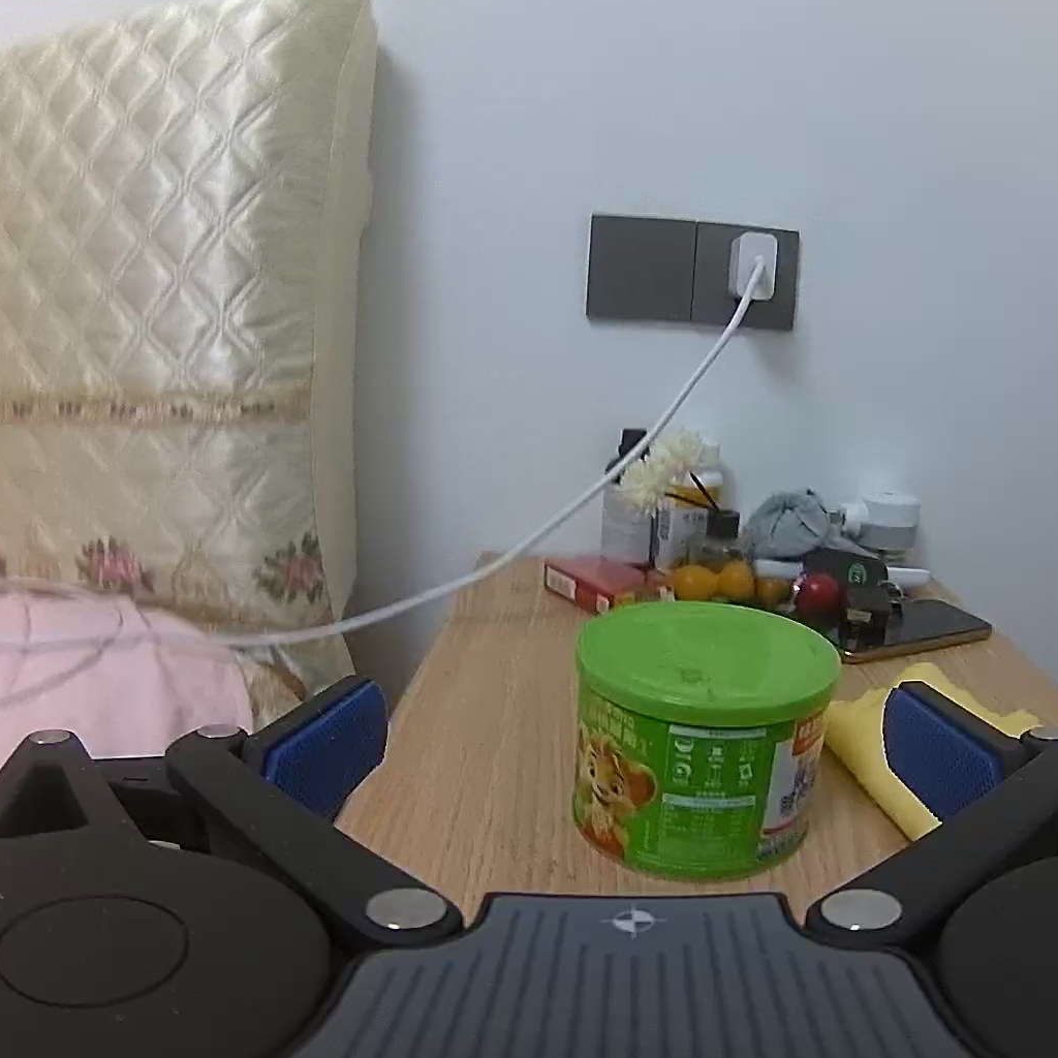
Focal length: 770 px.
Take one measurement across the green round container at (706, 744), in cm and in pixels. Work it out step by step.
Physical size ≈ 8.7 cm
Edges: (577, 735), (821, 750)
Apparent size = √((821 - 577)² + (750 - 735)²) = 244 px
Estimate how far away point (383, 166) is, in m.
0.57
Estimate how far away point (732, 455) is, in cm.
63.3
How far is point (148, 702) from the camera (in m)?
0.36
